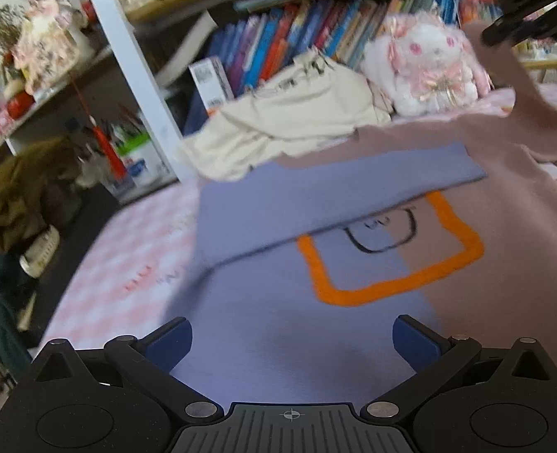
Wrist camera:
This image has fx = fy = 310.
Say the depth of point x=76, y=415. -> About 0.048 meters
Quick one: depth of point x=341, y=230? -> About 0.269 meters
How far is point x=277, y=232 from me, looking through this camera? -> About 0.296 meters
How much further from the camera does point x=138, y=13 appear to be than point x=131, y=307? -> About 0.093 meters
